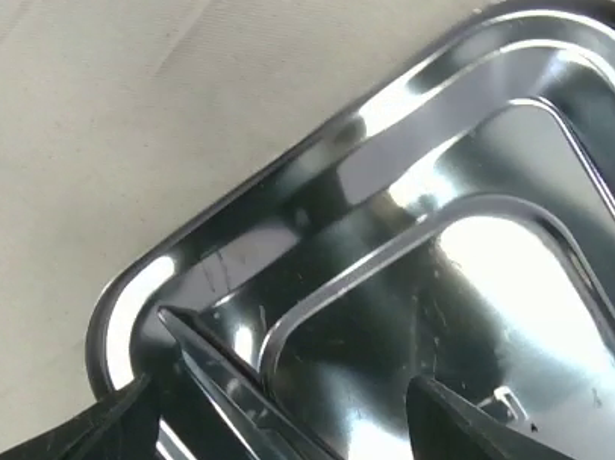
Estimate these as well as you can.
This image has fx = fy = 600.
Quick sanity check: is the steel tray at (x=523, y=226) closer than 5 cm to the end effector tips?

no

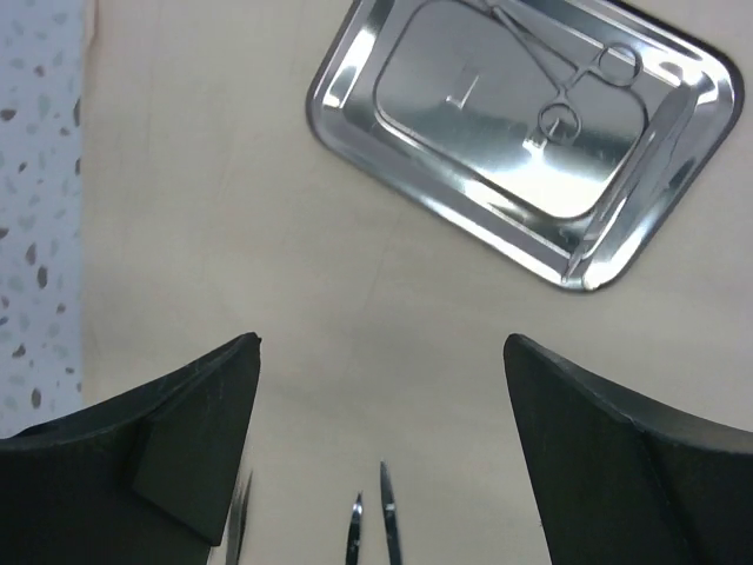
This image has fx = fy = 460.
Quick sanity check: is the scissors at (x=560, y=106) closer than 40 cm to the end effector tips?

yes

